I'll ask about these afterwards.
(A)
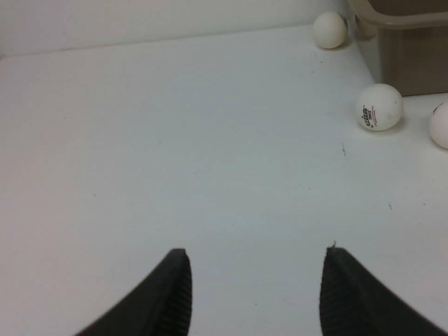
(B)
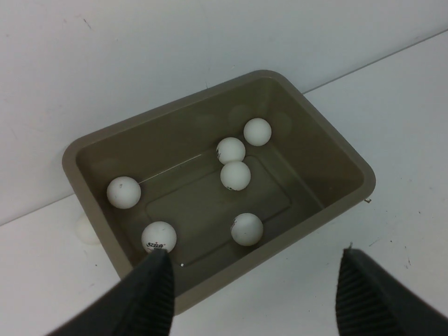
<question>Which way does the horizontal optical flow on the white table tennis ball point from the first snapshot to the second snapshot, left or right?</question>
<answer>Left.</answer>
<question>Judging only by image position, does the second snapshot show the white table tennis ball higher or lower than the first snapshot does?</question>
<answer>Lower.</answer>
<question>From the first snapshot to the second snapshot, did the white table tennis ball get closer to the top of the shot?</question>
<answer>No.</answer>
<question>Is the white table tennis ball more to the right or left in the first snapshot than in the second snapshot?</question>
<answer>Right.</answer>
